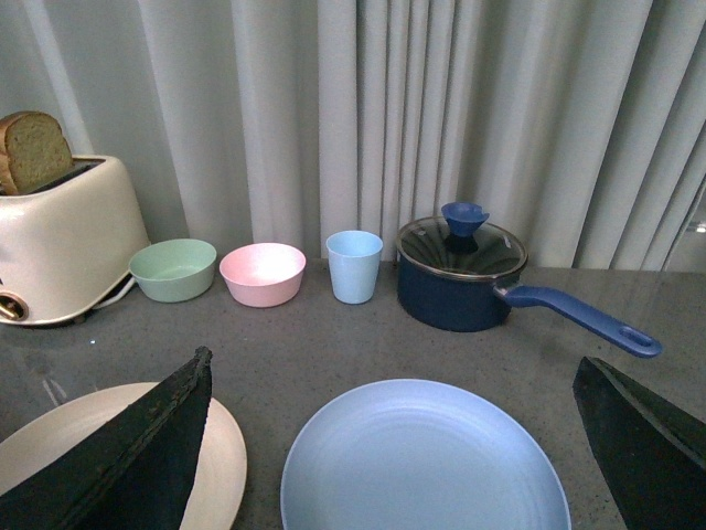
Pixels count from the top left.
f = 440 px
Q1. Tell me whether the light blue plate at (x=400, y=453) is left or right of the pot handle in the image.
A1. left

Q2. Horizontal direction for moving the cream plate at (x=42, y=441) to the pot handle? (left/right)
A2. right

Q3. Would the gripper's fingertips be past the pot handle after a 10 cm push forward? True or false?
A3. false

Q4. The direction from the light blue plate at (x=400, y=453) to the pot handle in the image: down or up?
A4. up

